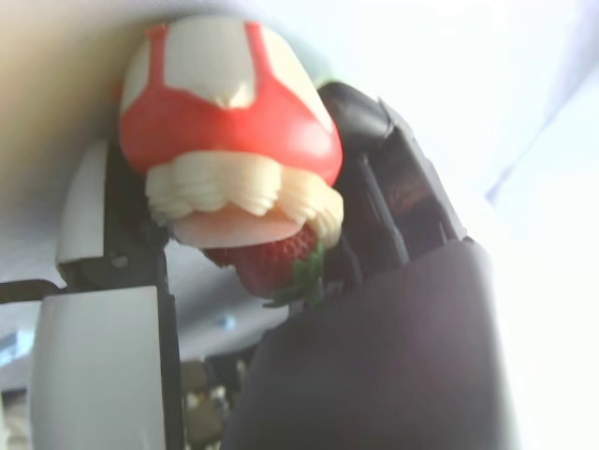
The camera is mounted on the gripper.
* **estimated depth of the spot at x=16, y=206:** 11 centimetres
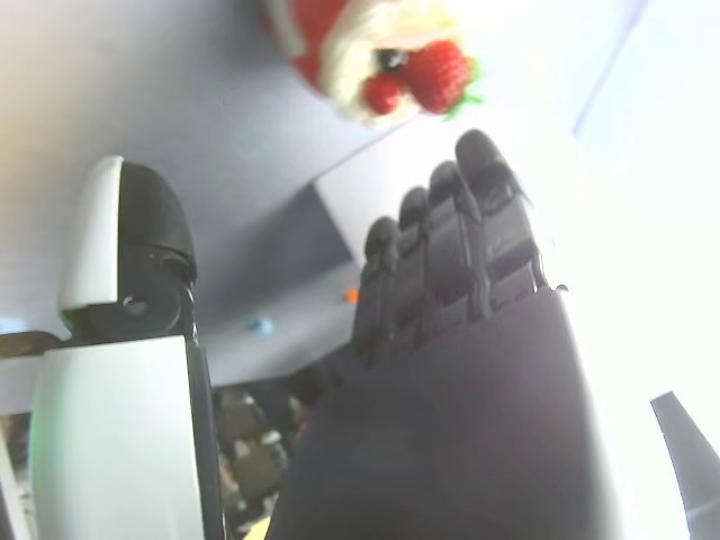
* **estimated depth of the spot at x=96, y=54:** 12 centimetres
